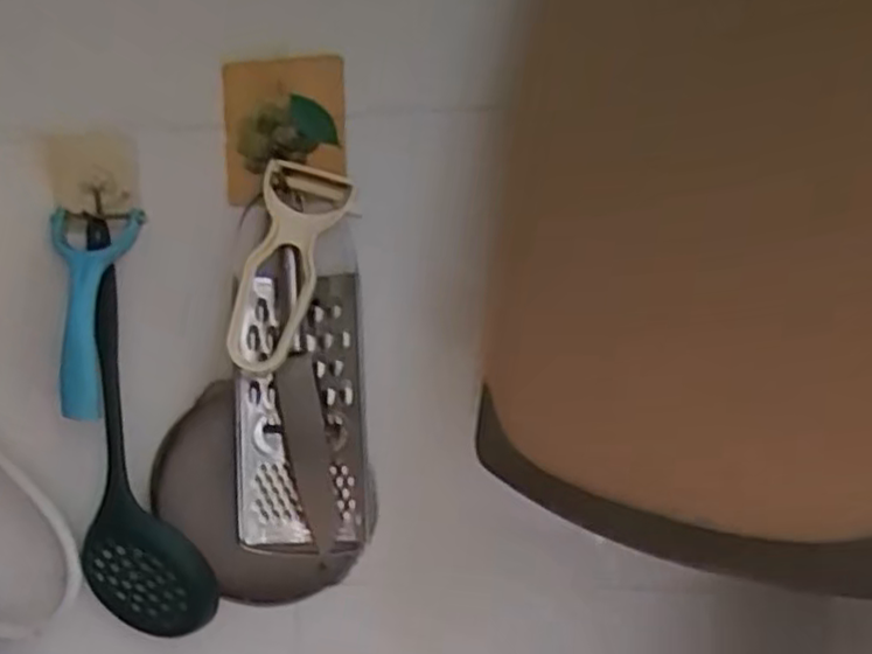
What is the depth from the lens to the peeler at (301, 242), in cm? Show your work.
Opposite edges: (313, 167), (264, 376)
Actual span across the line of sight: about 13.0 cm
Apparent span = sqrt((313 - 264)^2 + (376 - 167)^2) = 215 px
Focal length: about 800 px
Depth = focal length * actual span / apparent span = 800 * 13.0 / 215 = 48.4 cm
